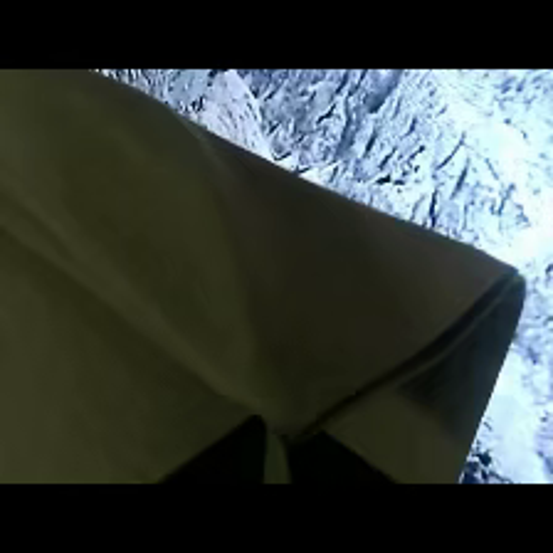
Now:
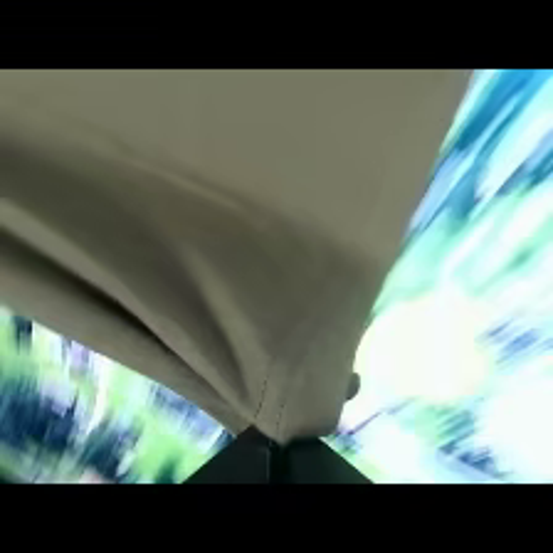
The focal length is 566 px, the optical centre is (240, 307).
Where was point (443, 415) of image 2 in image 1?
out of view
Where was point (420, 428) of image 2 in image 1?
out of view
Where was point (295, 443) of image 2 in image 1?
on the gripper
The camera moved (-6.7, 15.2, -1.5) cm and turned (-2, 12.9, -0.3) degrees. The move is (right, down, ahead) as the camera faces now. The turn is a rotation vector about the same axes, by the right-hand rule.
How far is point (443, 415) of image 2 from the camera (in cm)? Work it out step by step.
In image 1: out of view, so can't triangulate
Estimated depth ≈ 31.7 cm
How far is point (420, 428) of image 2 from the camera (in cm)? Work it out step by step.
In image 1: out of view, so can't triangulate
Estimated depth ≈ 32.2 cm
